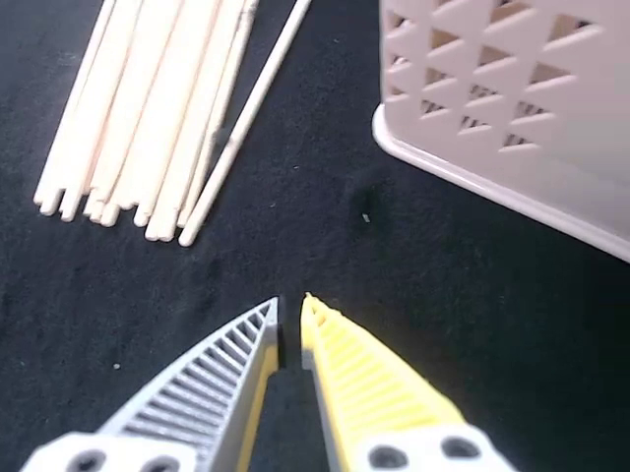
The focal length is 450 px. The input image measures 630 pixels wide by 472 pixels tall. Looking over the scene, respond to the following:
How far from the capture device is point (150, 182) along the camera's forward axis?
0.20m

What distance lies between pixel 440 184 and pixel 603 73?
8.0 centimetres

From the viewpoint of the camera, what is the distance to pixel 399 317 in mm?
165

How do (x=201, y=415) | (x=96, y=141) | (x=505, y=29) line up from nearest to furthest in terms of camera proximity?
(x=201, y=415)
(x=505, y=29)
(x=96, y=141)

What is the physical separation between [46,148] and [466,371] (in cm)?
21.2

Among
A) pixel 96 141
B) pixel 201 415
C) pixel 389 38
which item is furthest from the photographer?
pixel 96 141

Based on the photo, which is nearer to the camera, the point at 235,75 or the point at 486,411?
the point at 486,411

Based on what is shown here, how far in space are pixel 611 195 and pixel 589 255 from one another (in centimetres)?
2.9

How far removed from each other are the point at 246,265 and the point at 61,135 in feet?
0.39

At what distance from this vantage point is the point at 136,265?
18.8cm

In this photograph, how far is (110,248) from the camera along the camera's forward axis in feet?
0.63

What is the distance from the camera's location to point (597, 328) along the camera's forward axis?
15.4cm

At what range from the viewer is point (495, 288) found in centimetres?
16.4

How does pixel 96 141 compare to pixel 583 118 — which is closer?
pixel 583 118

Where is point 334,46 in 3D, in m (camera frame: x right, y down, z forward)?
(0.014, -0.089, 0.218)

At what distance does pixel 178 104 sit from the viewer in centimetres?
21.6

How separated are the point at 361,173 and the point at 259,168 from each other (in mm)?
45

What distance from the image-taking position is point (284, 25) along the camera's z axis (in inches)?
8.97

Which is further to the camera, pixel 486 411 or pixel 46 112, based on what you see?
pixel 46 112

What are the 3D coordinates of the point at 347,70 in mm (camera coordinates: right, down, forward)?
(20, -75, 211)

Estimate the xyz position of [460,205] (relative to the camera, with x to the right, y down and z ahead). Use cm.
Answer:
(6.2, -1.0, 17.8)

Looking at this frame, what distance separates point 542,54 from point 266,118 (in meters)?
0.12

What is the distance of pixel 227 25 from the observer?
9.10 inches
